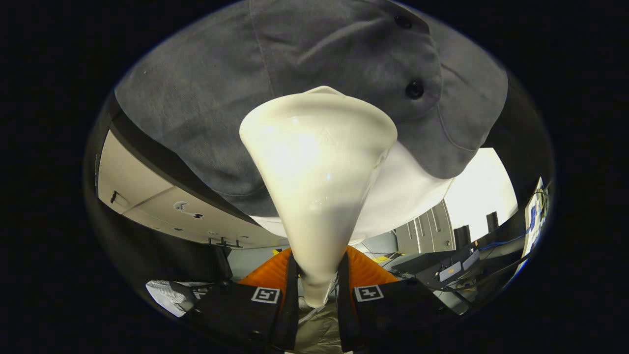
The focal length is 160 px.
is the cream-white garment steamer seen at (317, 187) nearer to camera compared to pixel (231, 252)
Yep
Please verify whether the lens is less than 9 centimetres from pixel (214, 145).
Nope
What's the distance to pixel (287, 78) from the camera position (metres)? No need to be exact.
Estimated at 0.08 metres.
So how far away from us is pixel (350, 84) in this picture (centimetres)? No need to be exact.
The depth is 9 centimetres.
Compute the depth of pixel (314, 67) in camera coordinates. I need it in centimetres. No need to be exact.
Estimated at 8 centimetres.
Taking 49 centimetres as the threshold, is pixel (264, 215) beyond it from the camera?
Nope
